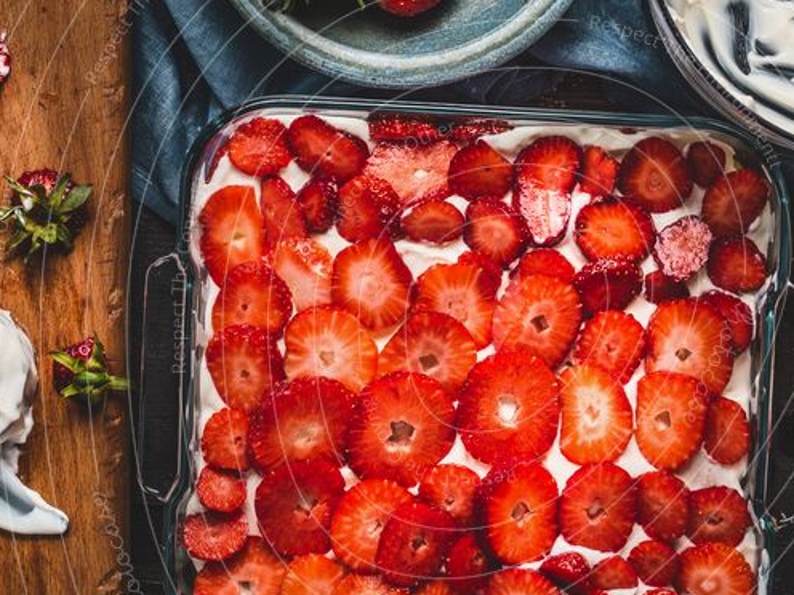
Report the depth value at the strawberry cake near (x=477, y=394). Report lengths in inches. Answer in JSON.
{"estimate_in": 23.7}

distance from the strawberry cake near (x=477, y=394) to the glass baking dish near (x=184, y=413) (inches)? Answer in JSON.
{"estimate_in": 4.4}

